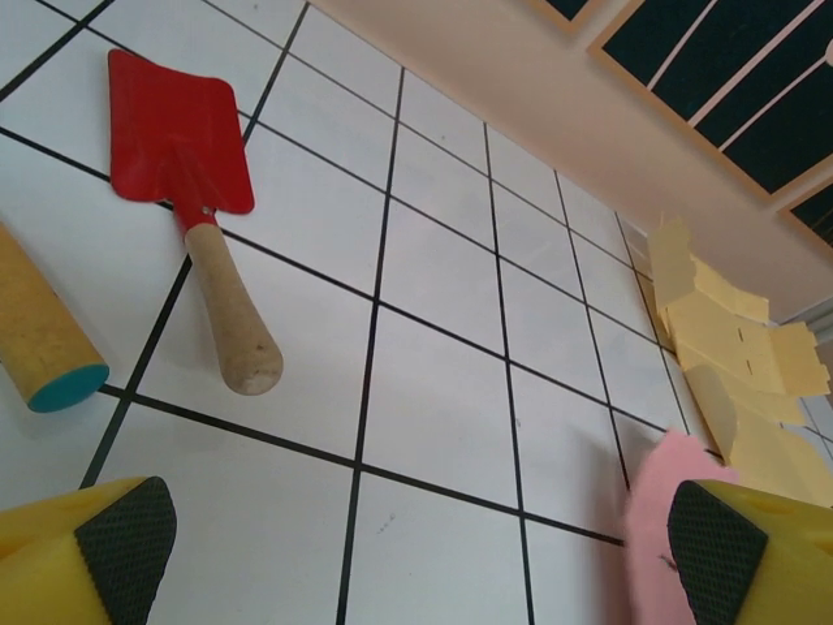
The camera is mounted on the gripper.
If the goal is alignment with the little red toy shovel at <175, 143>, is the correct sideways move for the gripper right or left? left
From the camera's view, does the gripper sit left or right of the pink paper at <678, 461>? left
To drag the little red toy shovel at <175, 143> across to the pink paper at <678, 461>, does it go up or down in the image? down
